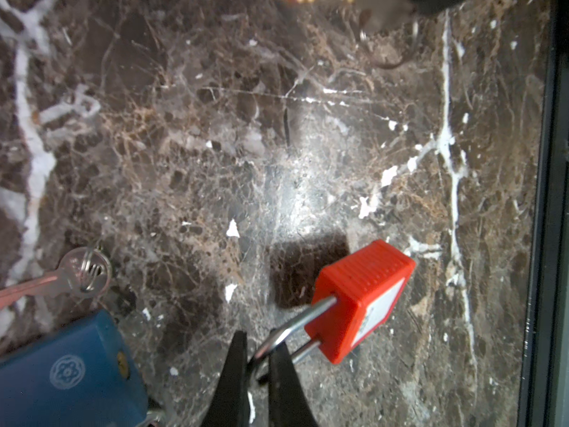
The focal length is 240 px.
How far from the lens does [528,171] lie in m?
0.216

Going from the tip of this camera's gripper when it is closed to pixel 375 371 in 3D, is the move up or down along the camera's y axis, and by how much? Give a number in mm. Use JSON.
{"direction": "down", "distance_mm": 44}

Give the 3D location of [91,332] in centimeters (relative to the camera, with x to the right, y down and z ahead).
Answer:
(-6.9, 4.0, 8.0)

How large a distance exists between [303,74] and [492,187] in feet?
0.559

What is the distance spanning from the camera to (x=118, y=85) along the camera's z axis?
8.8 centimetres

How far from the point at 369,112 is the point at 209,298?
0.421 feet

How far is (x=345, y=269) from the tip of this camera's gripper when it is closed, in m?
0.046

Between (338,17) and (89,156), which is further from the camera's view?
(338,17)

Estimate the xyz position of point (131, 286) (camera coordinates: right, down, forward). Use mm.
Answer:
(-66, 29, 96)

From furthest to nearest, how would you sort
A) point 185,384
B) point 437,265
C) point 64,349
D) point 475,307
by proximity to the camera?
point 475,307, point 437,265, point 185,384, point 64,349

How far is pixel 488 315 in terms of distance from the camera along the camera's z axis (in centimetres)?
20.8

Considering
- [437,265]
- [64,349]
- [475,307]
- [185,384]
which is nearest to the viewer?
[64,349]

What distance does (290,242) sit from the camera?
127 mm

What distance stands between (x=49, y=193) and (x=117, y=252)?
32 mm

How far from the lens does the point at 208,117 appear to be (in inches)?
4.09

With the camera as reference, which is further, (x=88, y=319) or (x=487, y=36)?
(x=487, y=36)

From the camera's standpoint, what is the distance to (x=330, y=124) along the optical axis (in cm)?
13.2

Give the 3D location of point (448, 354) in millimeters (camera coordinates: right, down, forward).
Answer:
(117, 95, 191)

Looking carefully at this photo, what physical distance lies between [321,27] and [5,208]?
0.516ft

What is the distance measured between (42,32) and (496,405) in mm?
363

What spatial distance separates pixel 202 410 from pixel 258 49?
16.4 cm

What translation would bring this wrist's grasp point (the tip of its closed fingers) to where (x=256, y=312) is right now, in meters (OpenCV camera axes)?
(-0.003, -0.001, 0.027)

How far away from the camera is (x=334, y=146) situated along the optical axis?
0.134 metres

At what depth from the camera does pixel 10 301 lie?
0.254 feet

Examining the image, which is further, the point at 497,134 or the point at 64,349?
the point at 497,134

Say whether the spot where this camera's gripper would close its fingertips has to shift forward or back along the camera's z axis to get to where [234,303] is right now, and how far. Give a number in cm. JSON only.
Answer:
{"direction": "forward", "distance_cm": 2.2}

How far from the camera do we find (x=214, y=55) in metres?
0.103
